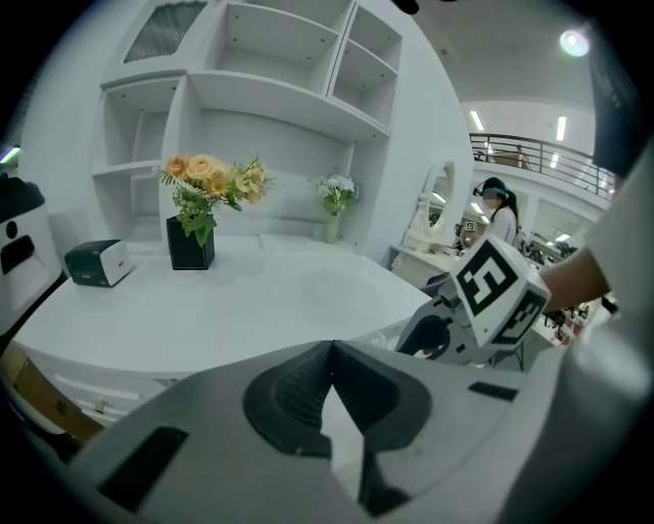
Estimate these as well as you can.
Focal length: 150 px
I want the one farther from the camera, the spot at pixel (361,292) or the spot at pixel (389,182).

The spot at pixel (389,182)

I want the one farther from the camera, the spot at pixel (441,271) or the spot at pixel (449,219).

The spot at pixel (449,219)

I want the one farther from the camera, the spot at pixel (328,223) or the spot at pixel (449,188).

The spot at pixel (449,188)

distance from camera to the spot at pixel (321,221)? Roughly is fine. Spell it out.

Seventy-eight centimetres

What is the direct line distance between the spot at pixel (449,219) and the spot at pixel (449,188)? Roughly is fine. Spell it out.

Thirty-one centimetres

Please determine how far apart the spot at pixel (321,221) and the spot at pixel (441,271) are. Roughly is fine. Spell it out.

Seventy-eight centimetres

How far is the spot at pixel (389,182) to the spot at pixel (328,223)? Roughly is fine. Spell it out.

Fifty-six centimetres

